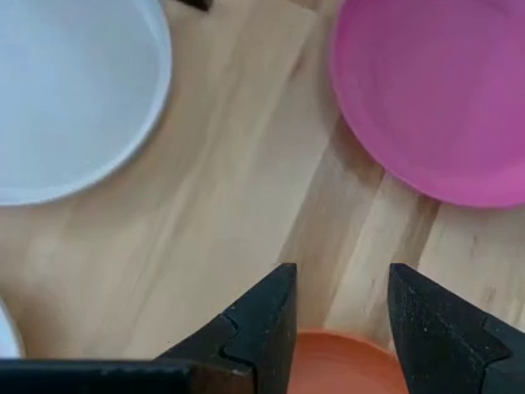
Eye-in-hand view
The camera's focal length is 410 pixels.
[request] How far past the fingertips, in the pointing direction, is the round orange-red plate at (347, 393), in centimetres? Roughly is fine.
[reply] 10 centimetres
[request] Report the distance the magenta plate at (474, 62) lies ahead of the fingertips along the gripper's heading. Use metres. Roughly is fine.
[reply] 0.22 metres
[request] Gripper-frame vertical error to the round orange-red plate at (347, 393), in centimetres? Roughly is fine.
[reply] down 14 centimetres
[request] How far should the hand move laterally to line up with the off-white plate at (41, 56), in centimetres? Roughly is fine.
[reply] left 19 centimetres
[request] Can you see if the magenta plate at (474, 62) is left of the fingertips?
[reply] nope
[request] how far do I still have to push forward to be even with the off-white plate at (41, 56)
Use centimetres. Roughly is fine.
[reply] 19 centimetres
